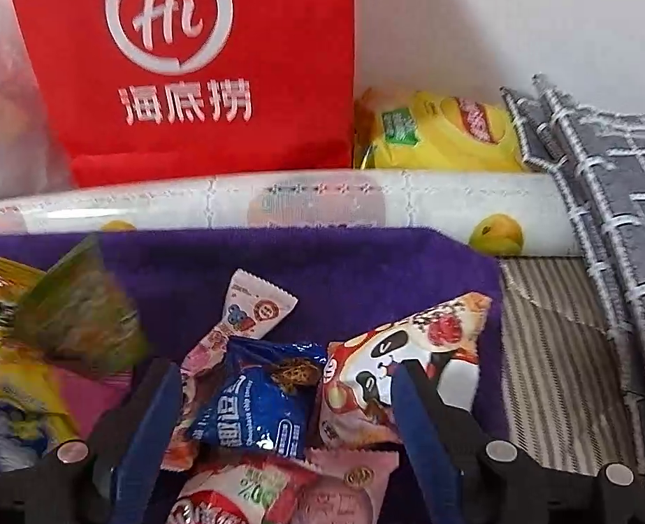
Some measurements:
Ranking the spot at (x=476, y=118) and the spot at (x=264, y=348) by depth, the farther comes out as the spot at (x=476, y=118).
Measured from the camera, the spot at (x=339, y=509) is 0.141 metres away.
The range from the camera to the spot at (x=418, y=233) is 0.247 metres.
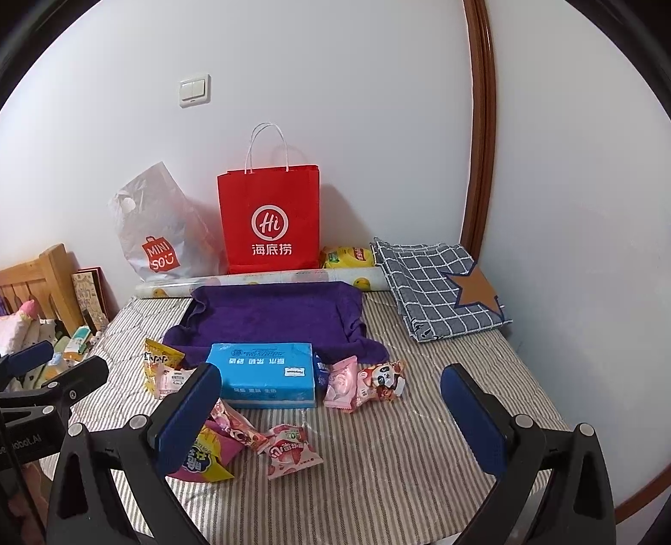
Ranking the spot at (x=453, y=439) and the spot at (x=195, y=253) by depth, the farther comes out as the spot at (x=195, y=253).
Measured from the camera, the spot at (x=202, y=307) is 0.494 metres away.
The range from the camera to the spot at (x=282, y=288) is 0.566 metres.
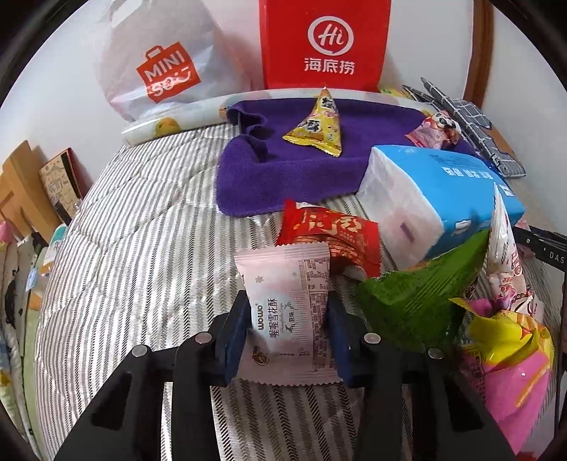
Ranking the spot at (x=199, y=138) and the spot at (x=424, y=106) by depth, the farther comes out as the spot at (x=424, y=106).
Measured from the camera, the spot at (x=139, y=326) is 0.109 metres away.
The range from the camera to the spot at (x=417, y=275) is 0.090 metres.
